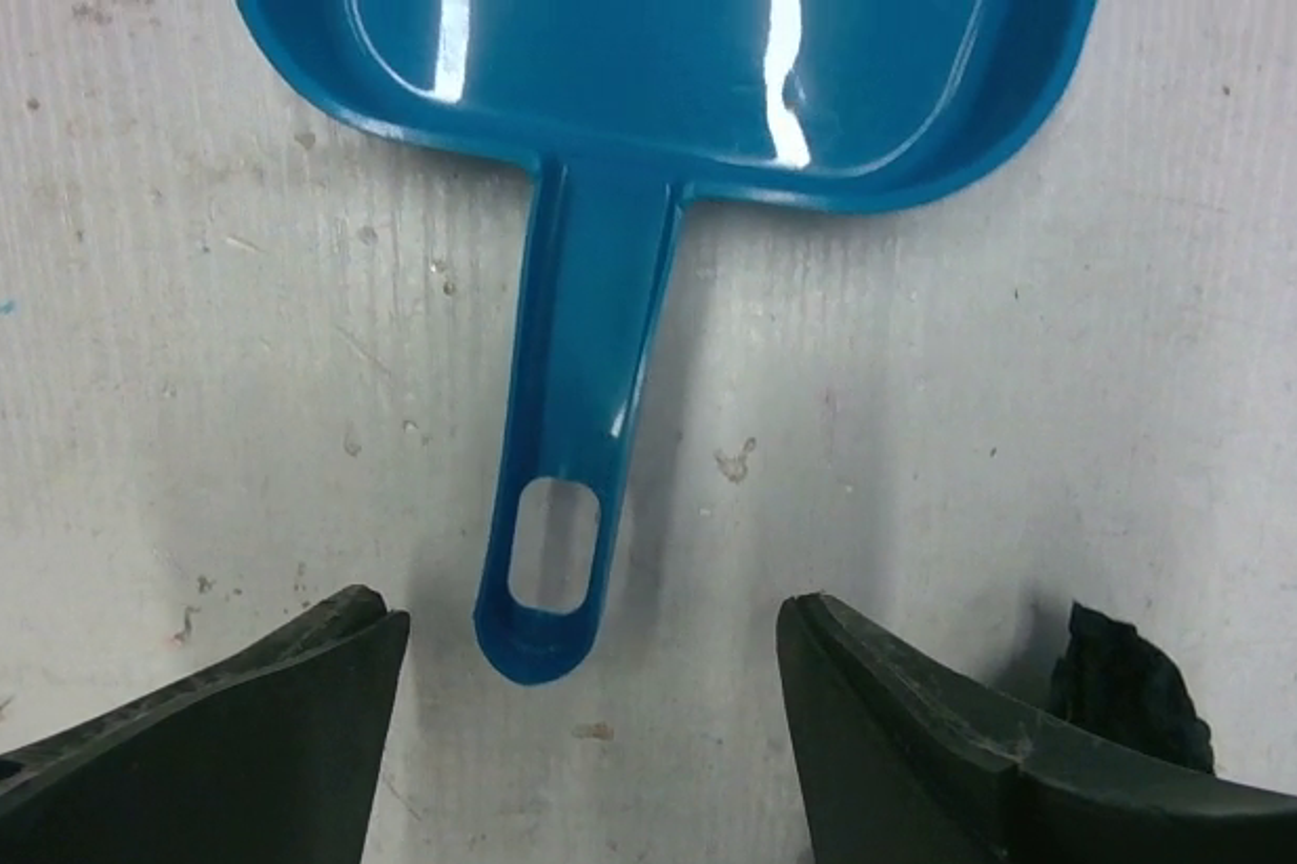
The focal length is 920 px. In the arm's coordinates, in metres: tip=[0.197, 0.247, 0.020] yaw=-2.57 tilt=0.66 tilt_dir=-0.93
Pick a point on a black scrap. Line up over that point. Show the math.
Black scrap: at (1127, 684)
Spot straight below the gripper: (587, 601)
Gap right in the picture ≈ 0.087 m
Gap up in the picture ≈ -0.009 m
Picture right, in the arm's axes = (cos(yaw), sin(yaw)) = (cos(-2.57), sin(-2.57)) = (-0.841, -0.541)
Picture up, in the arm's axes = (-sin(yaw), cos(yaw)) = (0.541, -0.841)
Move = gap right × picture right + gap up × picture up = 0.087 × (-0.841, -0.541) + (-0.009) × (0.541, -0.841) = (-0.078, -0.039) m
Target = tip + move = (0.197, 0.247) + (-0.078, -0.039) = (0.119, 0.208) m
Distance to move = √((-0.078)² + (-0.039)²) = 0.087 m
Lined up to begin with (within 0.02 m)? 0.087 ≥ 0.02, so no
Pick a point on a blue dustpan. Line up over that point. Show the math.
Blue dustpan: at (665, 85)
Spot straight below the gripper: (587, 601)
Gap right in the picture ≈ 0.012 m
Gap up in the picture ≈ 0.084 m
Picture right, in the arm's axes = (cos(yaw), sin(yaw)) = (cos(-2.57), sin(-2.57)) = (-0.841, -0.541)
Picture up, in the arm's axes = (-sin(yaw), cos(yaw)) = (0.541, -0.841)
Move = gap right × picture right + gap up × picture up = 0.012 × (-0.841, -0.541) + 0.084 × (0.541, -0.841) = (0.035, -0.077) m
Target = tip + move = (0.197, 0.247) + (0.035, -0.077) = (0.232, 0.170) m
Distance to move = √(0.035² + (-0.077)²) = 0.085 m
Lined up to begin with (within 0.02 m)? 0.085 ≥ 0.02, so no
